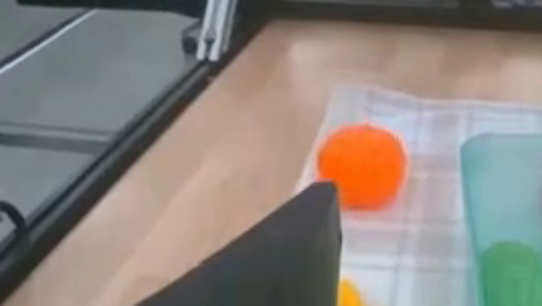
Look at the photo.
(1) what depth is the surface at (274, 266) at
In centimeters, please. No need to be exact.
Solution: 8
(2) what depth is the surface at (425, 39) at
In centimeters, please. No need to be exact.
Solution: 59
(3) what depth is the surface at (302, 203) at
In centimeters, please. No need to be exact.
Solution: 10
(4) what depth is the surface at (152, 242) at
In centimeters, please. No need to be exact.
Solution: 39
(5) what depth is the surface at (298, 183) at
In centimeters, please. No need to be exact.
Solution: 41
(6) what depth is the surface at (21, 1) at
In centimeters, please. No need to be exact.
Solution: 77
